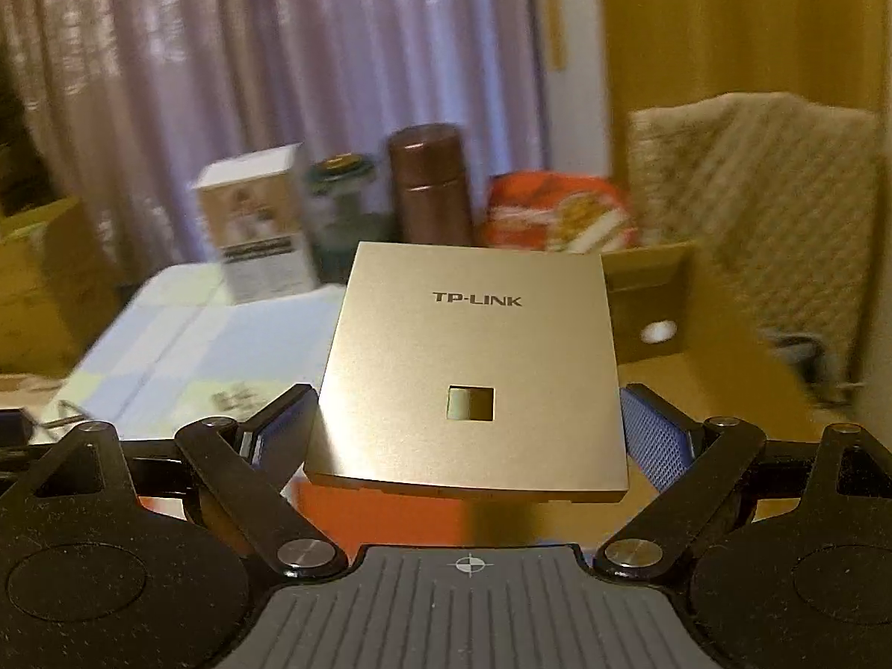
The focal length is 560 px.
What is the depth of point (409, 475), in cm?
12.3
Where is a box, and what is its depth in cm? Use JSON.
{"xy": [248, 198], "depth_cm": 70.5}
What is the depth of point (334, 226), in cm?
74.8
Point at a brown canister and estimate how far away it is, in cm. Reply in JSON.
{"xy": [423, 154], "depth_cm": 69.4}
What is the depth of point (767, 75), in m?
0.725
